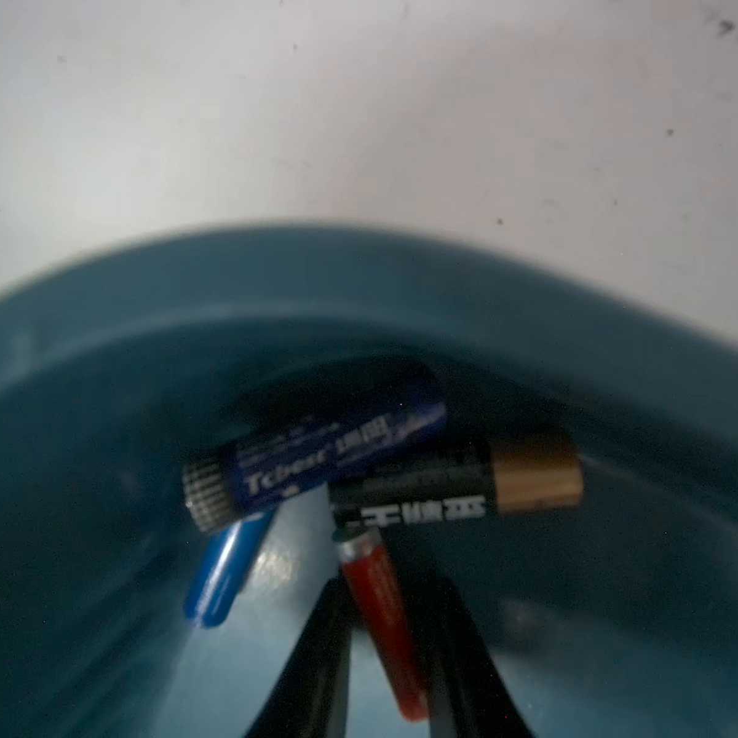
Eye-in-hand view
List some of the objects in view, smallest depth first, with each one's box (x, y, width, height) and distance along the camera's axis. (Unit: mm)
1. dark blue tube: [182, 375, 265, 158], 74 mm
2. black and copper battery: [329, 432, 255, 97], 77 mm
3. dark blue tube: [184, 510, 90, 118], 89 mm

